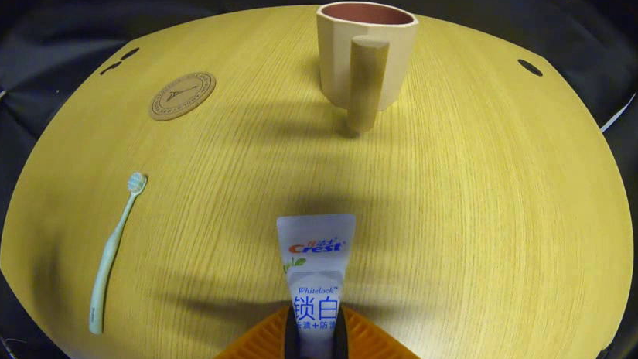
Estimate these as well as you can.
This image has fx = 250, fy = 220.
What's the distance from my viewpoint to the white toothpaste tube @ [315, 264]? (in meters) 0.130
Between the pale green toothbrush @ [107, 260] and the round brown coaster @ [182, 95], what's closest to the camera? pale green toothbrush
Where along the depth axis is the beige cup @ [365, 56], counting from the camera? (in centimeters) 12.9
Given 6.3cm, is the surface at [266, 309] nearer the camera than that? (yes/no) no
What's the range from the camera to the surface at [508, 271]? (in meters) 0.141
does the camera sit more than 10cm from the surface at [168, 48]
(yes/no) yes
